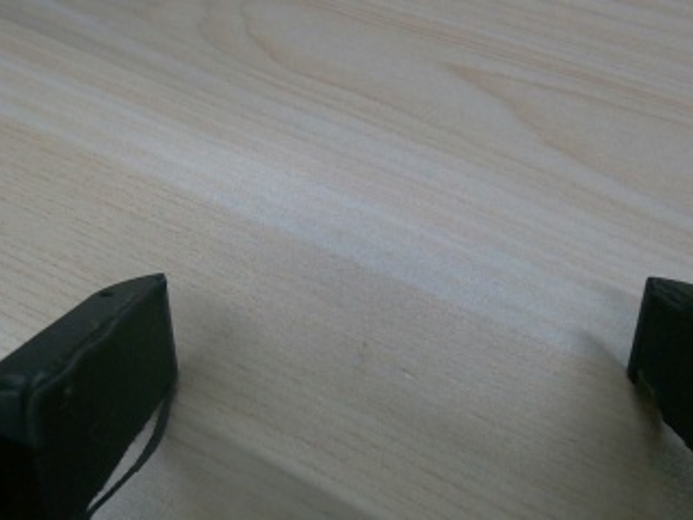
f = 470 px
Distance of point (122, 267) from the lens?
Approx. 11.1 centimeters.

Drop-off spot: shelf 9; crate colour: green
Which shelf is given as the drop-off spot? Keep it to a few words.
Shelf 9

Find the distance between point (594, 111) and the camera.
Approx. 12.8 centimeters.

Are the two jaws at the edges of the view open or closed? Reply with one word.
Open

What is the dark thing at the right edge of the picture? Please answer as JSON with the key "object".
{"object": "gripper finger"}

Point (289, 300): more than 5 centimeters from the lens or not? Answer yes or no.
Yes.

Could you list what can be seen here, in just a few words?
Two black gripper fingers, a thin dark cord, a pale wood-grain surface

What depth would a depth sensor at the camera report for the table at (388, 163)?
Approx. 12.2 centimeters.

